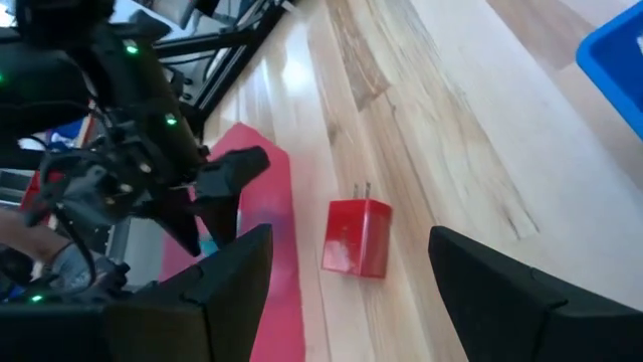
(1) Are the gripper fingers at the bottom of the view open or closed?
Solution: The gripper fingers are open, with a gap between them.
(2) How broad is the object near [357, 238] (centimeters)? Roughly is fine.
Solution: 5
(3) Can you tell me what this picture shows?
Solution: A red block with two thin metal prongs sits on a wooden tabletop between two dark gripper fingers, with a black robot arm, a pinkish-red mat and part of a blue container nearby.
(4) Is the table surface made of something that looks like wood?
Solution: Yes, the table has a visible wood grain.
